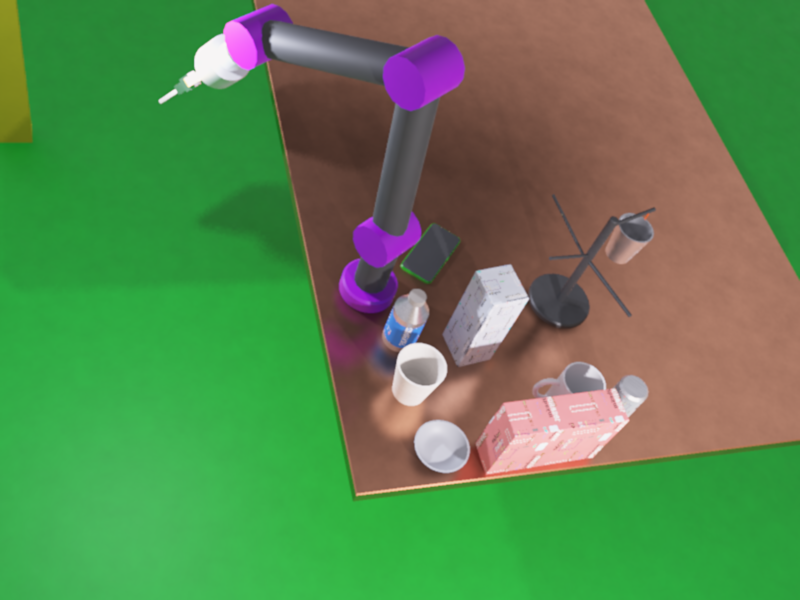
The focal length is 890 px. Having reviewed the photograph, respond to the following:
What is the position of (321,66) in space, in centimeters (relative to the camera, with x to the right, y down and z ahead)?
(-12.1, -36.1, 137.0)

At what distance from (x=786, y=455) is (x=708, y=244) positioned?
1.140 meters

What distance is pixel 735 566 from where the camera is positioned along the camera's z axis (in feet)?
8.251

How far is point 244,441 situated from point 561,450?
3.625 feet

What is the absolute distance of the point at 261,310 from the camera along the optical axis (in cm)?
261.1

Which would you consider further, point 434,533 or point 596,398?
point 434,533

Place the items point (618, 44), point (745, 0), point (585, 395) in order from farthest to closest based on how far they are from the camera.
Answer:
1. point (745, 0)
2. point (618, 44)
3. point (585, 395)

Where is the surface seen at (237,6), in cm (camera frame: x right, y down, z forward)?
(-61.4, -111.0, 335.3)

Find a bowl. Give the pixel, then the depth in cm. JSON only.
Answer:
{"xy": [442, 446], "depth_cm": 152.0}

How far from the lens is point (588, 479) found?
2.558 m

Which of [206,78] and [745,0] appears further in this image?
[745,0]

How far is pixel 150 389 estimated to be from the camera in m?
2.383

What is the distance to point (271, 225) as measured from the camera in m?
2.799

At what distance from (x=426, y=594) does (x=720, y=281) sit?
105.9 cm

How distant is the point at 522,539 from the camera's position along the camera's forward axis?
2401mm

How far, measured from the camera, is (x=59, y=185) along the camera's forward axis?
2.687 metres

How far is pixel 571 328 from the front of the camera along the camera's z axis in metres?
1.743

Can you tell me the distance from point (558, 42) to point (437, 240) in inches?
31.58

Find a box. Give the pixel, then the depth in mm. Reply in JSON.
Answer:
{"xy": [550, 430], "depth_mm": 1419}
